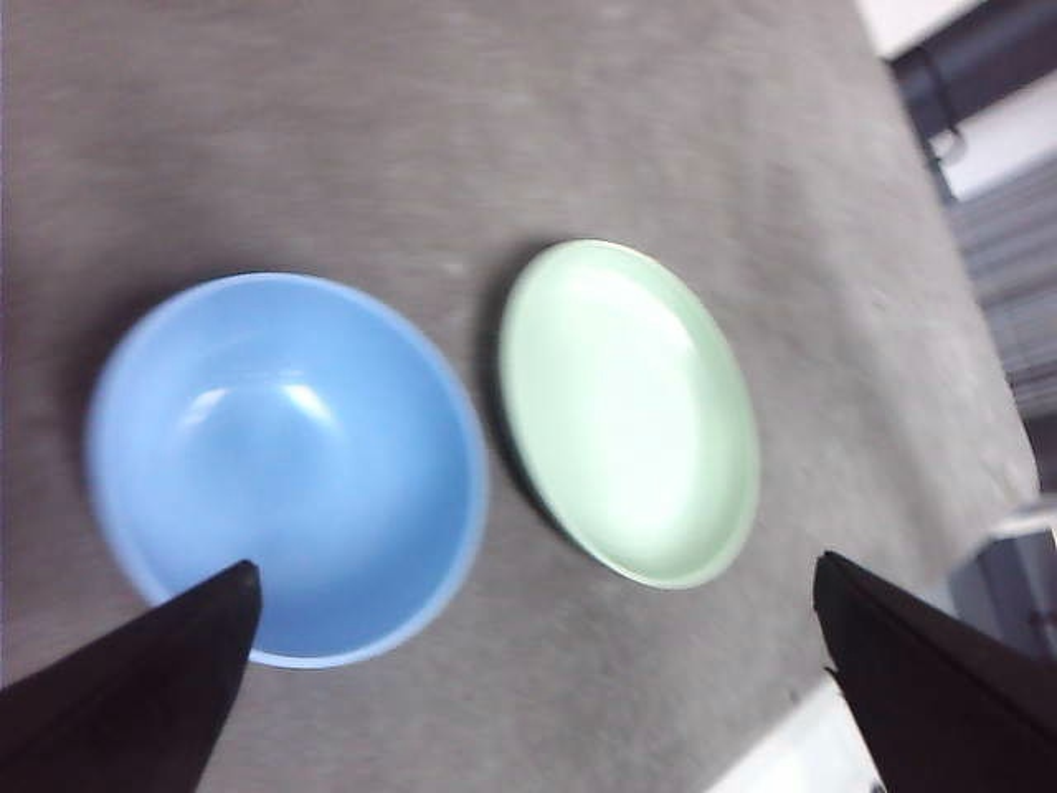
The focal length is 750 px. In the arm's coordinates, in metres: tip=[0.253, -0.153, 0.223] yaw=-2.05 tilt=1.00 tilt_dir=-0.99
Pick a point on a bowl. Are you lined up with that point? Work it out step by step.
Bowl: at (289, 465)
Spot straight below the gripper: (199, 688)
Offset right in the image ≈ 0.013 m
Offset up in the image ≈ 0.083 m
Image right, in the arm's axes = (cos(yaw), sin(yaw)) = (cos(-2.05), sin(-2.05)) = (-0.461, -0.887)
Image up, in the arm's axes = (-sin(yaw), cos(yaw)) = (0.887, -0.461)
Move = offset right × image right + offset up × image up = 0.013 × (-0.461, -0.887) + 0.083 × (0.887, -0.461) = (0.068, -0.050) m
Target = tip + move = (0.253, -0.153) + (0.068, -0.050) = (0.321, -0.203) m
Length of the move = √(0.068² + (-0.050)²) = 0.084 m
Lined up (within 0.02 m)? 0.084 ≥ 0.02, so no
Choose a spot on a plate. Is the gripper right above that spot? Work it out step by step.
Plate: at (628, 412)
Spot straight below the gripper: (199, 688)
Offset right in the image ≈ 0.209 m
Offset up in the image ≈ 0.165 m
Image right, in the arm's axes = (cos(yaw), sin(yaw)) = (cos(-2.05), sin(-2.05)) = (-0.461, -0.887)
Image up, in the arm's axes = (-sin(yaw), cos(yaw)) = (0.887, -0.461)
Move = offset right × image right + offset up × image up = 0.209 × (-0.461, -0.887) + 0.165 × (0.887, -0.461) = (0.050, -0.261) m
Target = tip + move = (0.253, -0.153) + (0.050, -0.261) = (0.303, -0.414) m
Length of the move = √(0.050² + (-0.261)²) = 0.266 m
Lined up (within 0.02 m)? 0.266 ≥ 0.02, so no
